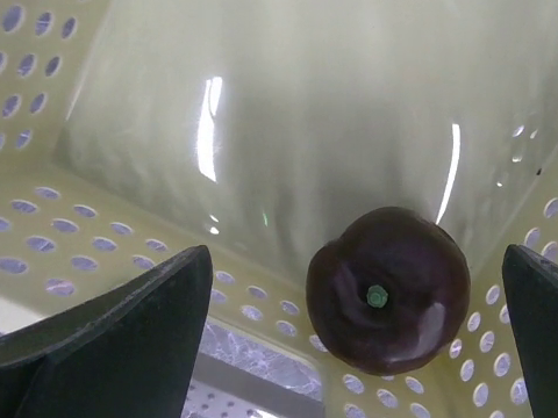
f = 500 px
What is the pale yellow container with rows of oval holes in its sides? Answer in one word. Basket
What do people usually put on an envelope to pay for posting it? A postage stamp
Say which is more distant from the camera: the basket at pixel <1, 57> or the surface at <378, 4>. The surface at <378, 4>
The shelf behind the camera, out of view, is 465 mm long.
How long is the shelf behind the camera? The shelf is 465 mm long.
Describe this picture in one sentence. A shiny, dark purple round object with a small green spot on top sits in the corner of a pale yellow plastic basket, with dark gripper fingers on either side.
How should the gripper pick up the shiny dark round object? Gently, by its opposite sides
